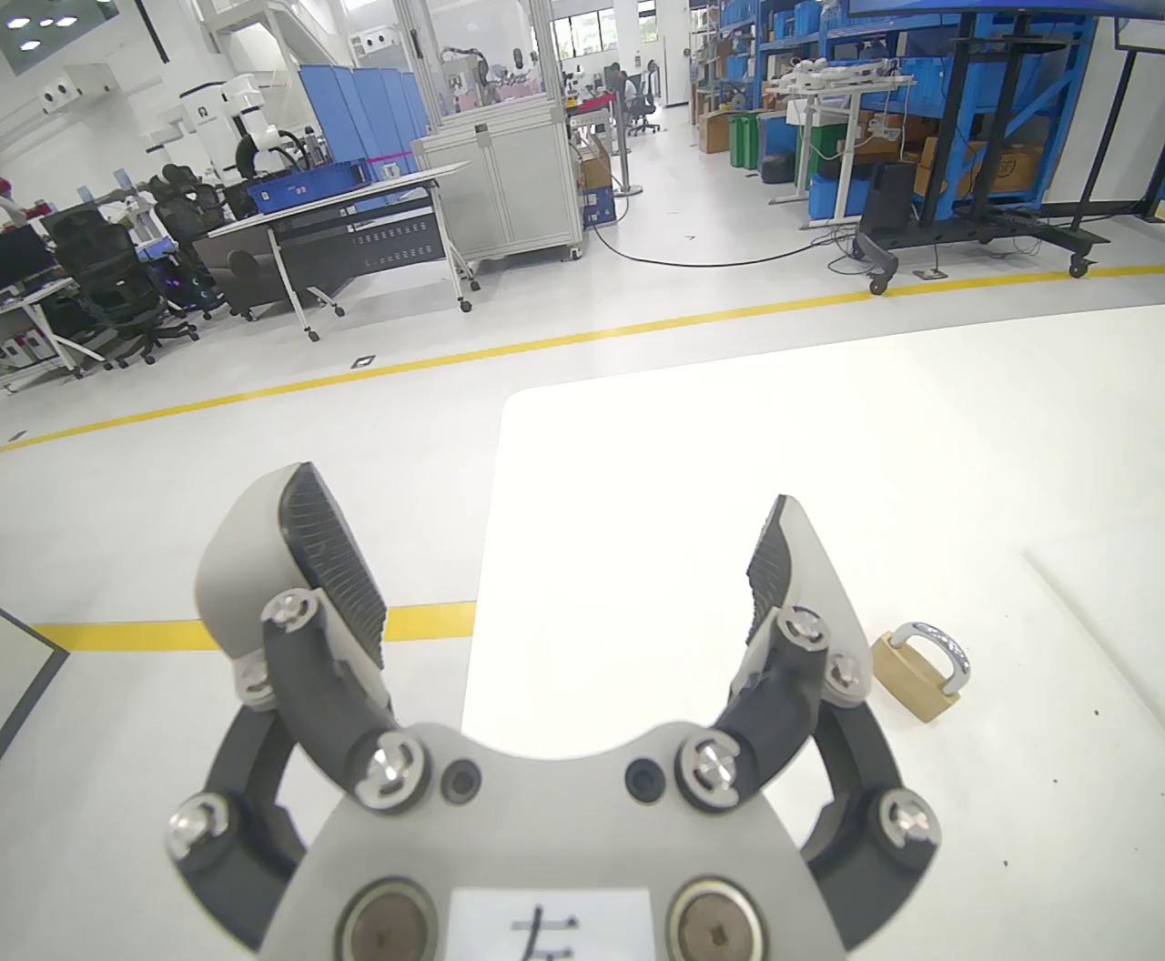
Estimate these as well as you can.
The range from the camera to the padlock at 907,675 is 23 centimetres.
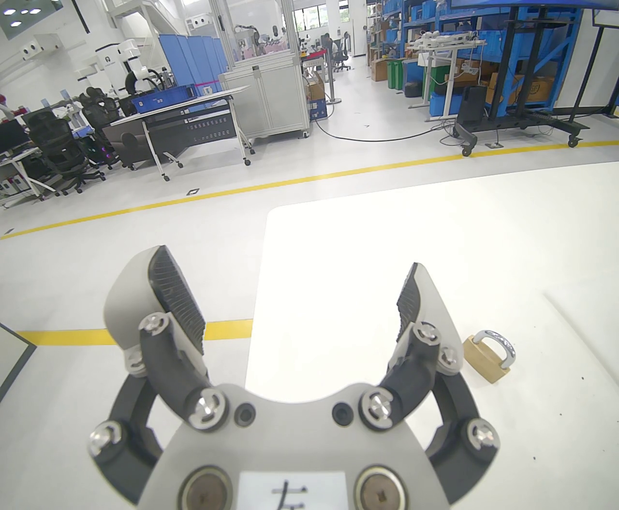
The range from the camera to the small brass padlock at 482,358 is 23 centimetres.
